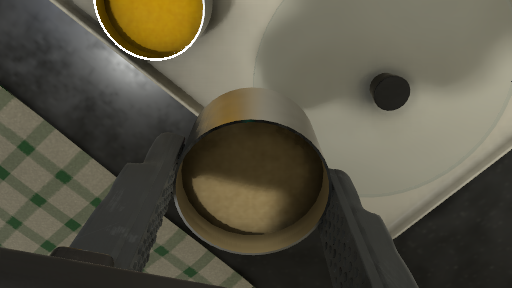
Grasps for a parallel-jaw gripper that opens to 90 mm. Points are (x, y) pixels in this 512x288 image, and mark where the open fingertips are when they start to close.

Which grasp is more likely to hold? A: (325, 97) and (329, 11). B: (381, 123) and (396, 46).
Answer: B

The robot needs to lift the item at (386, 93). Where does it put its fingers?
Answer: [[359, 110], [410, 61]]

